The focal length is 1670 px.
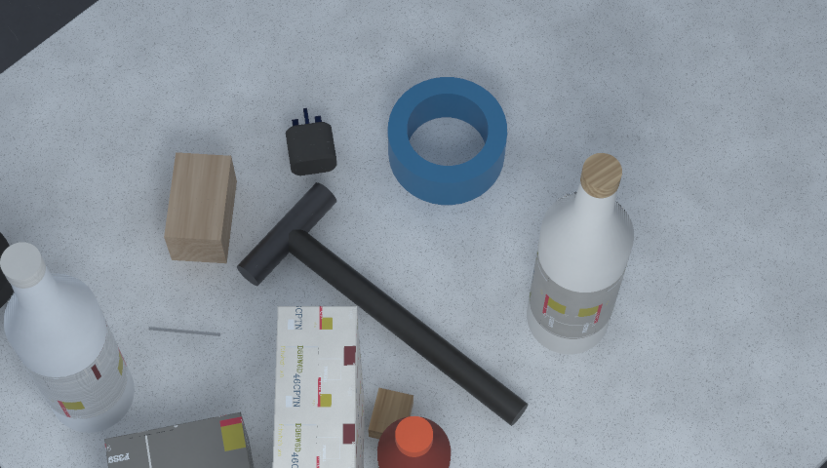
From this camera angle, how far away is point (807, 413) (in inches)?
58.77

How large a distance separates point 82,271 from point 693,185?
0.580m

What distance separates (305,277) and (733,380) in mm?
402

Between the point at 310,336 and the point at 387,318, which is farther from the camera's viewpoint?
the point at 387,318

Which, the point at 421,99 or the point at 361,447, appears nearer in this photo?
the point at 361,447

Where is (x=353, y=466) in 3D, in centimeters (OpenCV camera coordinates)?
(-4.4, 17.2, 123.5)

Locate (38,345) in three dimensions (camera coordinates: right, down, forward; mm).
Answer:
(-293, 87, 1302)

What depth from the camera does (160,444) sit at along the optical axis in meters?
1.396

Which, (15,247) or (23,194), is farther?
(23,194)

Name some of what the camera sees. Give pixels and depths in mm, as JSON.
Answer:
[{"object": "block", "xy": [388, 410], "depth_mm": 1470}]

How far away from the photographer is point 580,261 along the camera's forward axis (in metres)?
1.336

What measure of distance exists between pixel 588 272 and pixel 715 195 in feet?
0.940

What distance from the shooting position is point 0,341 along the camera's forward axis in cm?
151.9

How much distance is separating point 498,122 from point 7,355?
0.499 m

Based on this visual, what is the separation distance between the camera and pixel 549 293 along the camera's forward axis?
141.0 cm

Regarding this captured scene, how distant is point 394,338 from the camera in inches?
59.88

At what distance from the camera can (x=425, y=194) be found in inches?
61.55

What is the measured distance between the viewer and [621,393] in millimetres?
1500
